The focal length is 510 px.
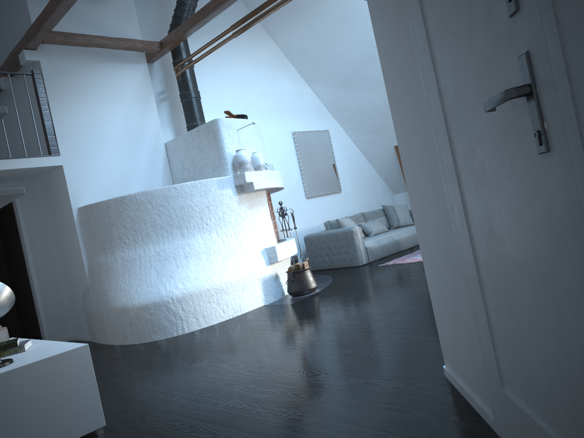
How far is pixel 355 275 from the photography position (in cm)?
687

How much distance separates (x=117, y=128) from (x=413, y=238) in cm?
512

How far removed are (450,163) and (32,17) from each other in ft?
19.4

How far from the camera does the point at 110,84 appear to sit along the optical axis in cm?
647

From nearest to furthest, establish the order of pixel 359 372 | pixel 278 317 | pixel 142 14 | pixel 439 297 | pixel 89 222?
1. pixel 439 297
2. pixel 359 372
3. pixel 278 317
4. pixel 89 222
5. pixel 142 14

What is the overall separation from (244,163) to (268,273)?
53.9 inches

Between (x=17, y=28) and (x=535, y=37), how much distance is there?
6792 millimetres

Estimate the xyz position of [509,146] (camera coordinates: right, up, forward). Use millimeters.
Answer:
(544, 182, 1267)

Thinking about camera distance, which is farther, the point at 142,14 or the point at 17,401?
the point at 142,14

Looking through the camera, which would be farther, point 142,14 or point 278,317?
point 142,14

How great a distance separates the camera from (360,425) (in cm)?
223

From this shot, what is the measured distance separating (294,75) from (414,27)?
7.58m

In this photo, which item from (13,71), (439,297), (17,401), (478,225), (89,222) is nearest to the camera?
(478,225)

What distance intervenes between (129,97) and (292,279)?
3.20 metres

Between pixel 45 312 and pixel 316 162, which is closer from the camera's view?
pixel 45 312

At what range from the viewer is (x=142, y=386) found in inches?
142

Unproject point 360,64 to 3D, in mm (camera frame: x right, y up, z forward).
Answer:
(1154, 2613, 8567)

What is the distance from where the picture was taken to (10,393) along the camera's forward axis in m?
2.54

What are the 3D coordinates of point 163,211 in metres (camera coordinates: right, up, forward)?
(-1.44, 0.08, 5.68)

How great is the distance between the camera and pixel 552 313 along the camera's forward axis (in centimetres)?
123

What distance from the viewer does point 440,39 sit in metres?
1.61

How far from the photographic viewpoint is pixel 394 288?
530cm

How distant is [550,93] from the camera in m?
1.00
